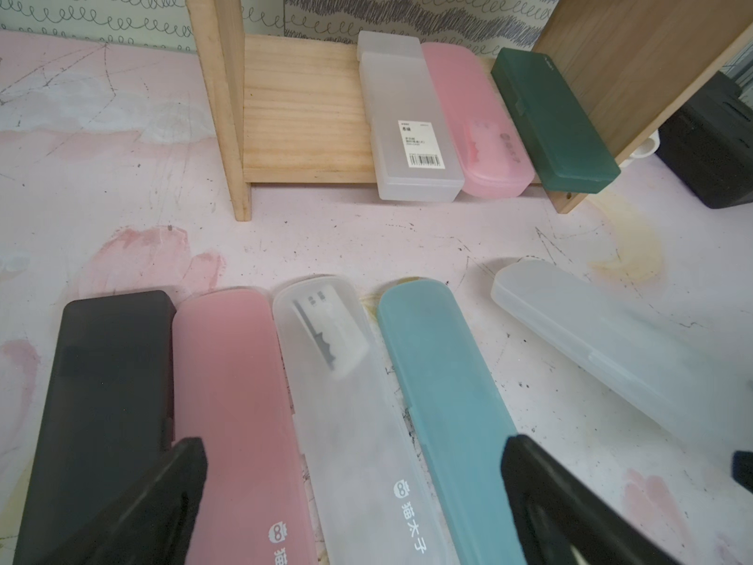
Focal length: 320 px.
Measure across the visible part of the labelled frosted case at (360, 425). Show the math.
Physical size ≈ 7.9 cm
Endpoints: (299, 443), (400, 414)
Size in the image = √((400 - 299)² + (443 - 414)²) = 105 px
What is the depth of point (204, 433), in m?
0.212
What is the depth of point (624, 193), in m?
0.445
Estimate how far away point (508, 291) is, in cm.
29.7
